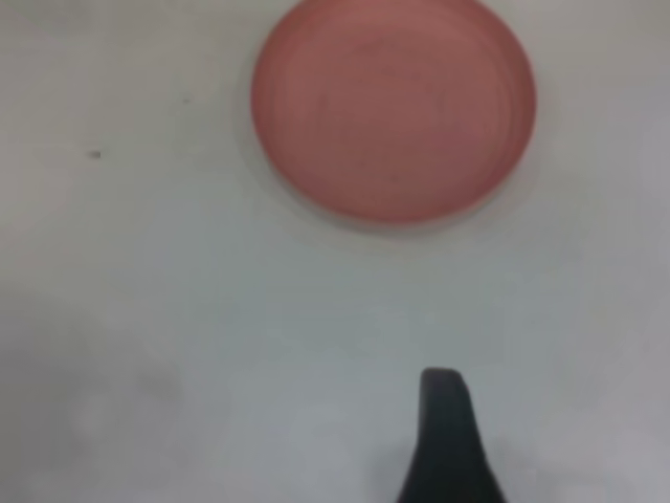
what is distance of pixel <274, 25> to the camera
Tell me briefly.
The depth of pixel <274, 25> is 51 cm.
Report the depth value at pixel <374, 205>. Tell me briefly.
The distance from the camera to pixel <374, 205> is 45 cm.
As seen in the photo, which lies farther from the camera: pixel <193, 428> or pixel <456, 95>? Tell me briefly.
Between pixel <193, 428> and pixel <456, 95>, the greater distance from the camera belongs to pixel <456, 95>.
Give an estimate of the distance between pixel <365, 124> and pixel <158, 202>. Tell me briefly.
The distance from pixel <365, 124> to pixel <158, 202> is 16 cm.
Please report the distance between the lens and pixel <158, 202>. Tell me briefly.
In this image, the depth of pixel <158, 202> is roughly 46 cm.
